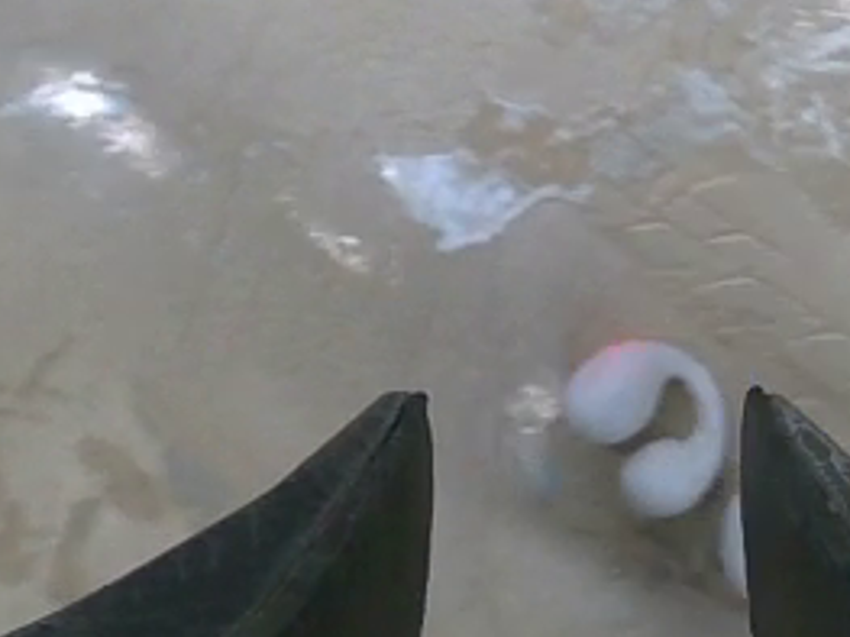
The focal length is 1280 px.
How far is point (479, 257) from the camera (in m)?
0.21
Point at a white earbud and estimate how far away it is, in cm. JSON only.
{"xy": [615, 392], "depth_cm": 19.9}
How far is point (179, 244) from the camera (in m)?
0.22
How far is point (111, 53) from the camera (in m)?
0.21
